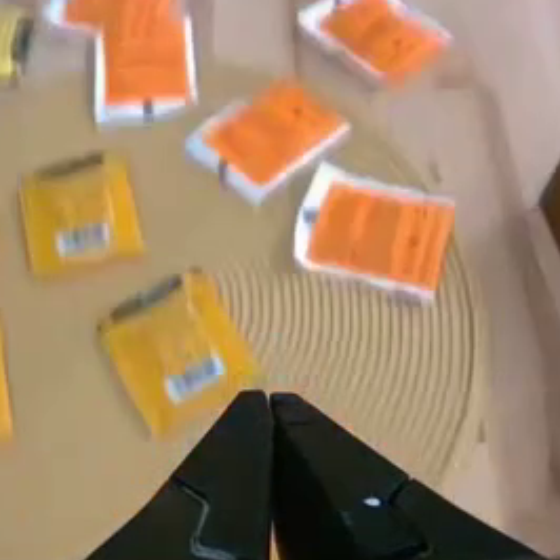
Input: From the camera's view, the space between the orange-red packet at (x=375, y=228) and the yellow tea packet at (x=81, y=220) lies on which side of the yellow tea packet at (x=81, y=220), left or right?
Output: Right
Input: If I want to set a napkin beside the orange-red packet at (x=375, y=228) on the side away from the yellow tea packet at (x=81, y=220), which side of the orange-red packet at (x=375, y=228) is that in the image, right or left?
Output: Right
